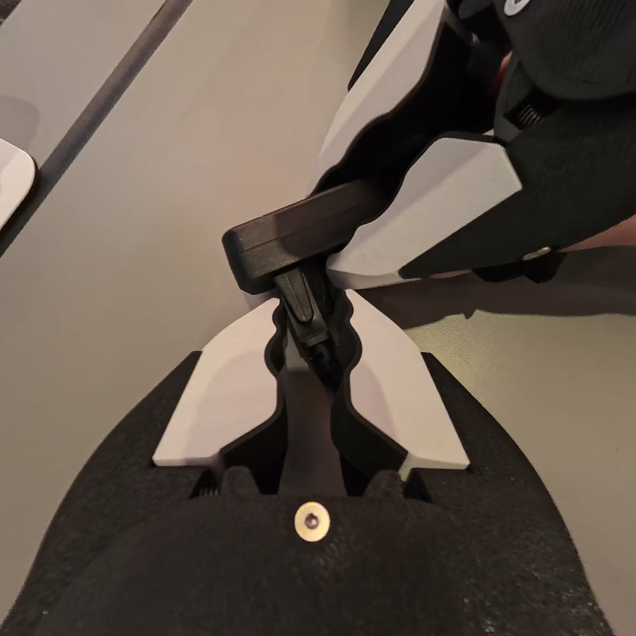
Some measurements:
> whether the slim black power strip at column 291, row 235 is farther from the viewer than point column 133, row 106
Nope.
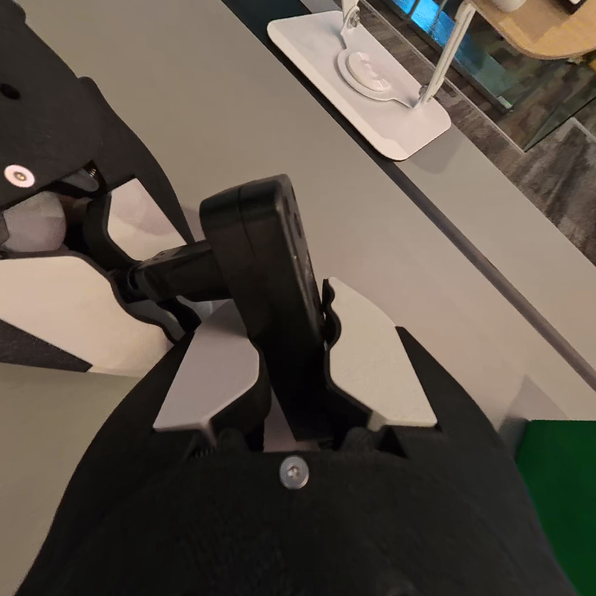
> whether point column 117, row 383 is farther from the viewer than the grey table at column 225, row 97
Nope.
